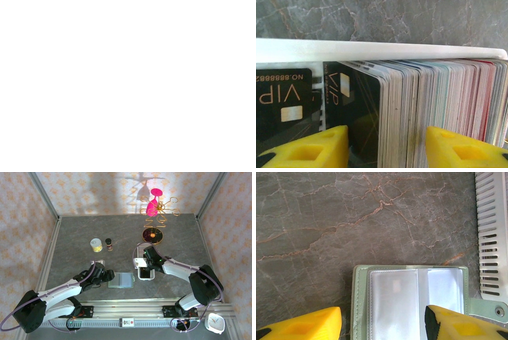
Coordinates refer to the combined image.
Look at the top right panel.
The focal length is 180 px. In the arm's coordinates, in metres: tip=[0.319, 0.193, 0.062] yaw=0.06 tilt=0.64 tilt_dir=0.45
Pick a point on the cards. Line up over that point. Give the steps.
Cards: pixel (422, 92)
Spot straight below the gripper: (388, 134)
Error right in the image ~ 0.011 m
Error up in the image ~ 0.024 m
Image right, in the arm's axes = (cos(yaw), sin(yaw)) = (cos(0.06), sin(0.06)) = (0.998, 0.060)
Image up, in the arm's axes = (-sin(yaw), cos(yaw)) = (-0.060, 0.998)
Move = error right * image right + error up * image up = 0.011 * (0.998, 0.060) + 0.024 * (-0.060, 0.998) = (0.010, 0.025) m
Goal = tip + move = (0.319, 0.193) + (0.010, 0.025) = (0.329, 0.218) m
Distance to move = sqrt(0.010**2 + 0.025**2) = 0.027 m
Lined up before moving (within 0.02 m)? 0.027 >= 0.02, so no
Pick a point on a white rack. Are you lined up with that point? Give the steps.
White rack: pixel (377, 47)
Spot straight below the gripper: (388, 134)
Error right in the image ~ -0.004 m
Error up in the image ~ 0.045 m
Image right, in the arm's axes = (cos(yaw), sin(yaw)) = (cos(0.06), sin(0.06)) = (0.998, 0.060)
Image up, in the arm's axes = (-sin(yaw), cos(yaw)) = (-0.060, 0.998)
Move = error right * image right + error up * image up = -0.004 * (0.998, 0.060) + 0.045 * (-0.060, 0.998) = (-0.007, 0.045) m
Goal = tip + move = (0.319, 0.193) + (-0.007, 0.045) = (0.312, 0.238) m
Distance to move = sqrt((-0.007)**2 + 0.045**2) = 0.046 m
Lined up (within 0.02 m)? 0.046 >= 0.02, so no
